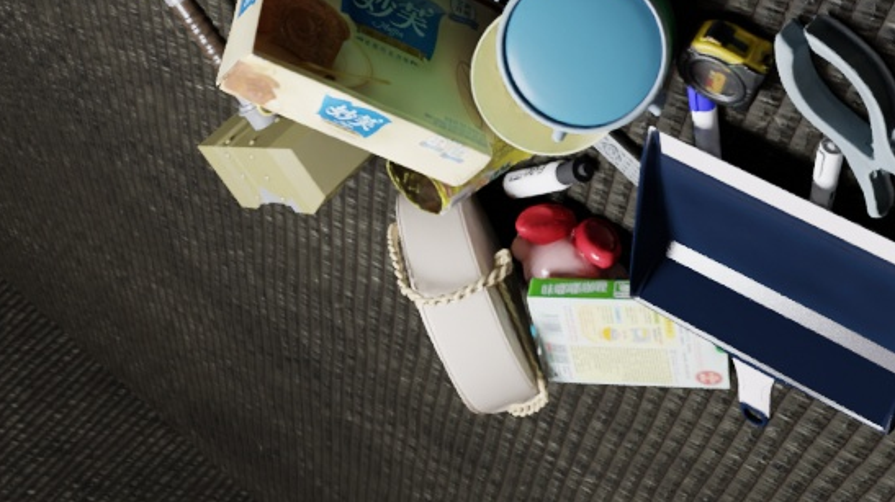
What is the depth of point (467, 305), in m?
1.341
